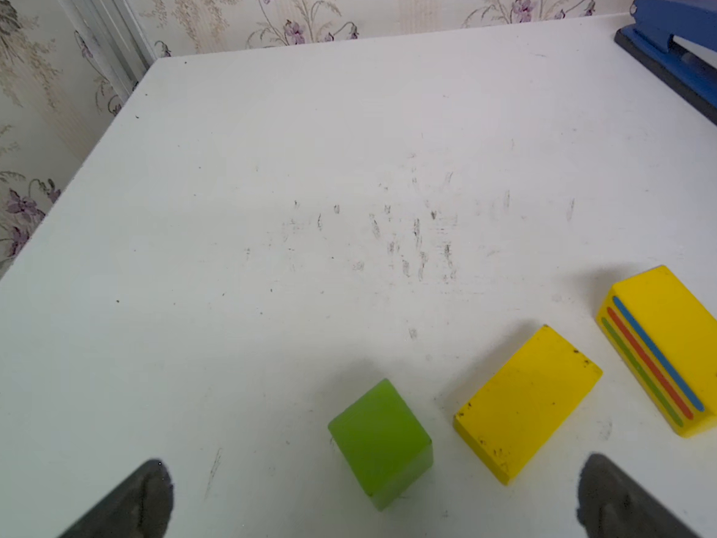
The surface at column 158, row 62 or the surface at column 540, row 386: which one is nearer the camera? Answer in a sentence. Answer: The closer one is the surface at column 540, row 386.
Range to the surface at column 214, row 381? Tell me briefly. Answer: Looks like 217 mm.
Is it the surface at column 235, row 505 or the surface at column 471, row 218 that's closer to the camera? Tell me briefly. Answer: Closer: the surface at column 235, row 505
Estimate the distance from the camera to the surface at column 233, row 516. Answer in a sentence. Answer: I'd estimate 180 mm.
Compute the depth of the surface at column 107, row 250 in camera coordinates. Tell me briefly. Answer: Roughly 284 mm.
how far the surface at column 235, row 505 from the surface at column 214, row 381
Tell me briefly. Answer: roughly 57 mm
